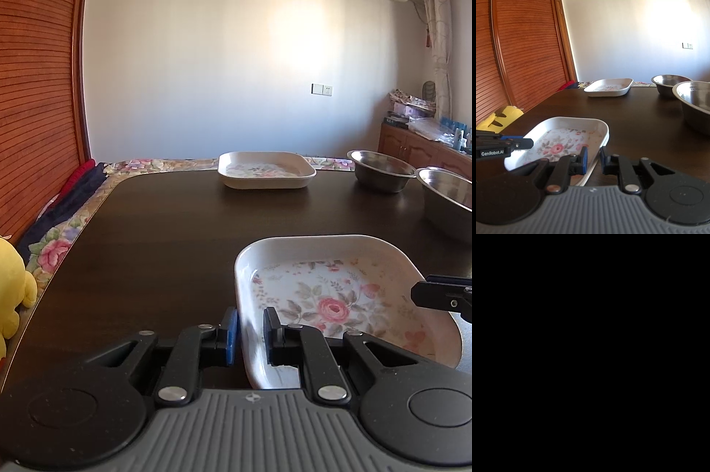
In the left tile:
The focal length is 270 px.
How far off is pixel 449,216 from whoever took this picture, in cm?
About 26.0 cm
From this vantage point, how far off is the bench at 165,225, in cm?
About 29.9 cm
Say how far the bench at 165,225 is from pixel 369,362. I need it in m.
About 0.265 m
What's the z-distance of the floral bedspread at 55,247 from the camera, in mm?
About 616 mm
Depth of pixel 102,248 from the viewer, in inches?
About 10.4 in
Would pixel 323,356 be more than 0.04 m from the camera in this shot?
Yep
